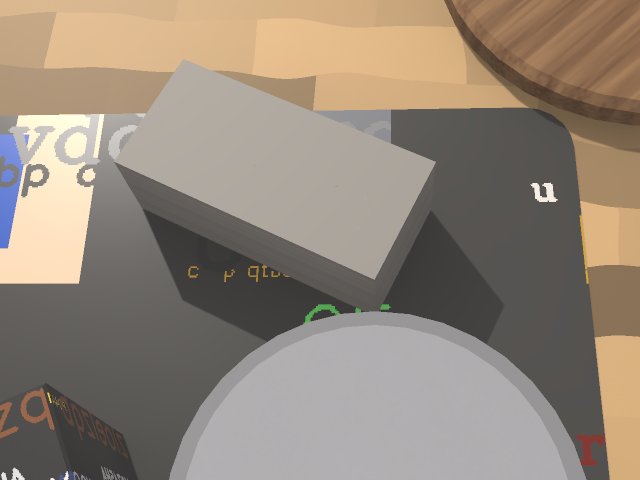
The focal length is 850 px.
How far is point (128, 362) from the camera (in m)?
0.271
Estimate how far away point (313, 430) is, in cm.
14.9
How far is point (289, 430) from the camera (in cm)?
14.9
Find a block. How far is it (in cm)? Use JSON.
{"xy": [279, 184], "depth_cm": 25.6}
